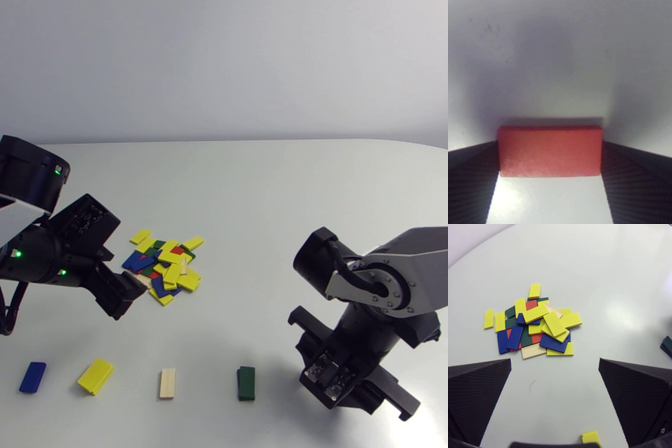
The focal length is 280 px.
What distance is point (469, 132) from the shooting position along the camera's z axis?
0.116 meters

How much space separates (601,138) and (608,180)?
1.9cm

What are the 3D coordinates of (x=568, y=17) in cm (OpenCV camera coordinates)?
(0.4, -3.7, 10.7)

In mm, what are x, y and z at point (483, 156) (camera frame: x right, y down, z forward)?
(-30, 18, 108)

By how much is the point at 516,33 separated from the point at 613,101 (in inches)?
1.89

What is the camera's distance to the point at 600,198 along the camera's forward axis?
0.415 ft

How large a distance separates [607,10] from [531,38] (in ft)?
0.107

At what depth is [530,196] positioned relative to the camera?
4.89 inches

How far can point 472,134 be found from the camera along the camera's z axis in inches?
4.56

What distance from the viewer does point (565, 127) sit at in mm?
121

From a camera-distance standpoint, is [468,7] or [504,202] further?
[504,202]

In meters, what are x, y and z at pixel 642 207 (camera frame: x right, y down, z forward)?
(0.027, 0.032, 0.087)

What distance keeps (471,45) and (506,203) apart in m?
0.072

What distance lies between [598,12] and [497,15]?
40 mm

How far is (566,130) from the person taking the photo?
0.127m

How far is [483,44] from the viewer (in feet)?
0.352

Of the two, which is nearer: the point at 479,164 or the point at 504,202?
the point at 479,164

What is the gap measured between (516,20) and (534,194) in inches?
2.98

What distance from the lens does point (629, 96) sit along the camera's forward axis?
0.116 m

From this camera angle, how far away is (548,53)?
110 millimetres
